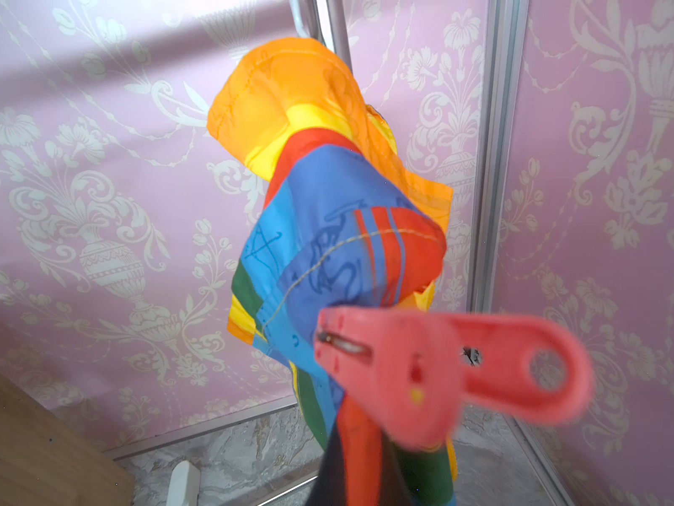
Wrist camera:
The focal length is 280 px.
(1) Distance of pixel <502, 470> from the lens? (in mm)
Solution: 459 mm.
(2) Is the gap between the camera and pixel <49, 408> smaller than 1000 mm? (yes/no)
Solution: Yes.
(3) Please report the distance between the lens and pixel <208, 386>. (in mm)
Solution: 620 mm.
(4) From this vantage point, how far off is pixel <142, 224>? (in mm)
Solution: 428 mm.
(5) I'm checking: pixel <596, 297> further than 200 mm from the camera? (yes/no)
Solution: Yes.
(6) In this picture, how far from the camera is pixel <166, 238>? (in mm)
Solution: 443 mm.
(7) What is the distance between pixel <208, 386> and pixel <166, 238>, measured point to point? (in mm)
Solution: 334 mm.
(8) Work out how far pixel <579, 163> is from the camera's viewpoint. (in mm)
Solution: 304 mm.
